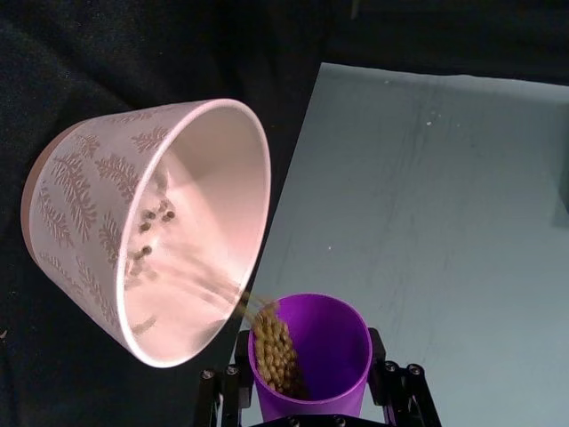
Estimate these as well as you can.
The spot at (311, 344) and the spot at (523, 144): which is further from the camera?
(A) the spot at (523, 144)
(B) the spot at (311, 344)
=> A
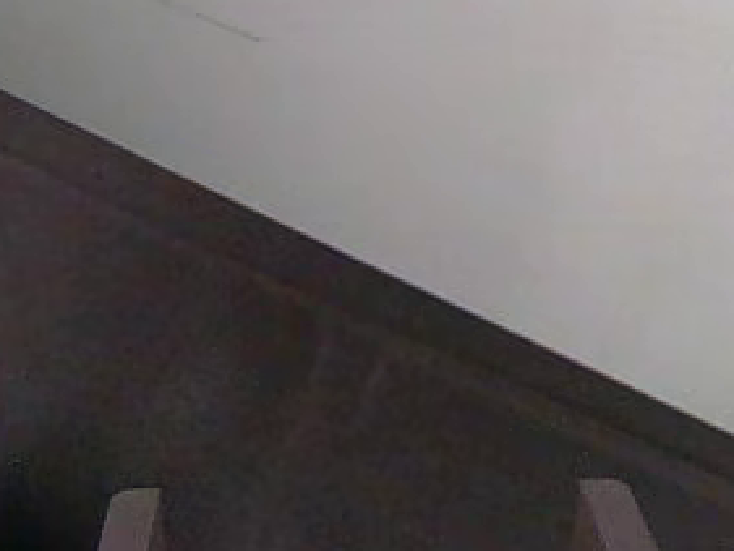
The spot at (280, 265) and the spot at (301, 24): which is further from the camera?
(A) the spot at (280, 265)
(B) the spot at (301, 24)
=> B
